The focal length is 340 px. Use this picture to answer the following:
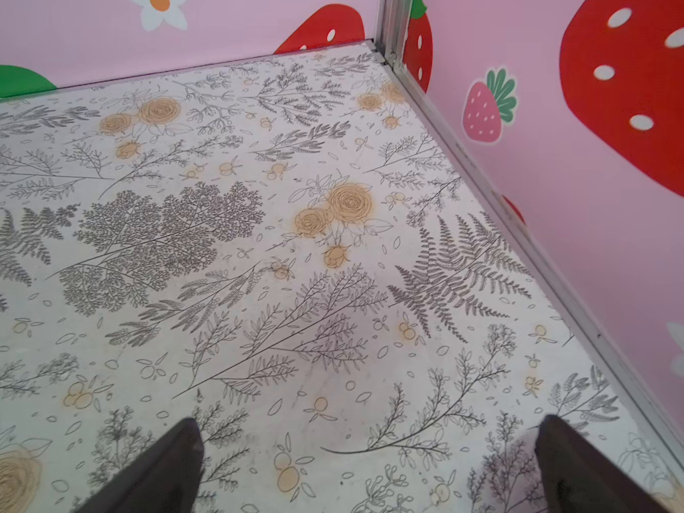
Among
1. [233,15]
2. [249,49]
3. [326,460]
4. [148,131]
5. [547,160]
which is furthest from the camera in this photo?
[249,49]

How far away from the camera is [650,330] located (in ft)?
0.856

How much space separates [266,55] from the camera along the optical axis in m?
0.449

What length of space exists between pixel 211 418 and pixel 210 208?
159 millimetres

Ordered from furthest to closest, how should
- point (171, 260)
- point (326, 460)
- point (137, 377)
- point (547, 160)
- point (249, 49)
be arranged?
point (249, 49) → point (547, 160) → point (171, 260) → point (137, 377) → point (326, 460)

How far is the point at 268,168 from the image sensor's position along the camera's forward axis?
0.332 metres

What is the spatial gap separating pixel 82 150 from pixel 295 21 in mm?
276

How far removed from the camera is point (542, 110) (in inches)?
11.58

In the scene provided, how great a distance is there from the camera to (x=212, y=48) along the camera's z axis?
42.1 cm

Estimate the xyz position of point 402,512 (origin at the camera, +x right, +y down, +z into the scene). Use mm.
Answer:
(37, 141, 207)

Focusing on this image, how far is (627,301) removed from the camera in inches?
10.70

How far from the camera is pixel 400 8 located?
43.8 cm

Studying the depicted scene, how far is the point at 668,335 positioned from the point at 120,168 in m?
0.476

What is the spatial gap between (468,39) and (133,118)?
356 mm

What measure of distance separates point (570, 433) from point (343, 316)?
0.190 metres

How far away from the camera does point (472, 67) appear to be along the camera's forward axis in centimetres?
36.1

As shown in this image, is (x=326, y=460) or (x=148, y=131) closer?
(x=326, y=460)

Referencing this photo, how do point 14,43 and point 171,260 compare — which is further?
point 14,43

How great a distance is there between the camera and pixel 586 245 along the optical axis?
29.2cm

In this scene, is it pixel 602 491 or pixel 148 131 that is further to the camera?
pixel 148 131

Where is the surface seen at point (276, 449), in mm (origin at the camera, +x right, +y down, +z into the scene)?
(-39, 111, 222)

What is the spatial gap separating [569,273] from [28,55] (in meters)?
0.577

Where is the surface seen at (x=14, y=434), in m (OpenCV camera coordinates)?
(-0.192, 0.098, 0.225)
